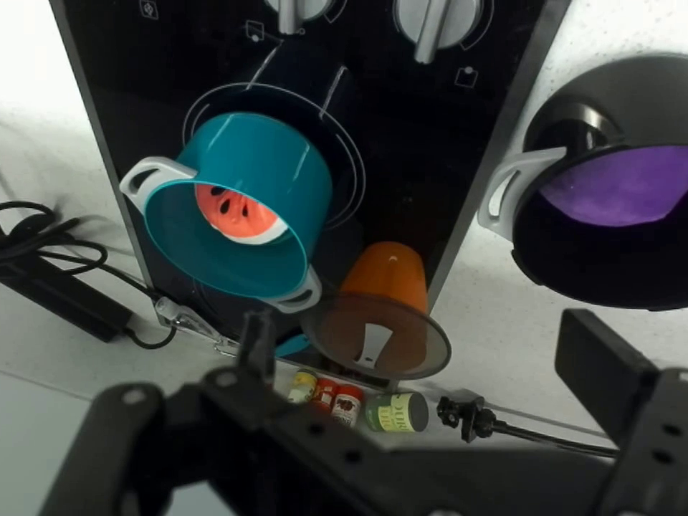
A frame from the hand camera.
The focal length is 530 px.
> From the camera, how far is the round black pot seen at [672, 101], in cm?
The z-distance from the camera to the round black pot seen at [672, 101] is 24 cm.
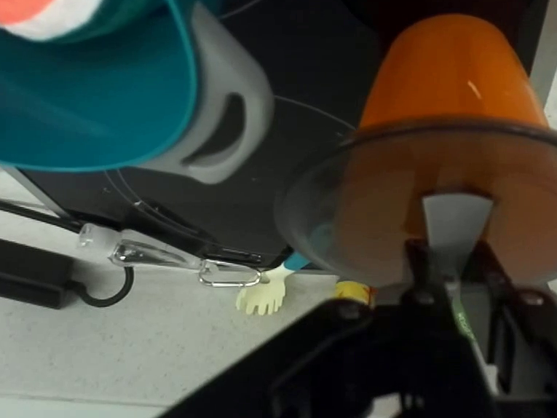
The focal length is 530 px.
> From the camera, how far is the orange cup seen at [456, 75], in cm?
The z-distance from the camera to the orange cup seen at [456, 75] is 15 cm.
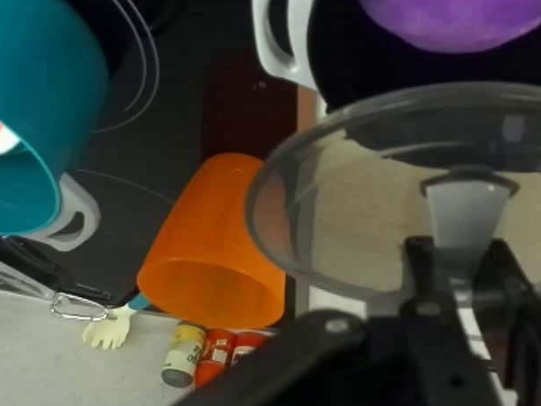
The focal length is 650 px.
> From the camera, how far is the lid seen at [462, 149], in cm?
The z-distance from the camera to the lid seen at [462, 149] is 13 cm.
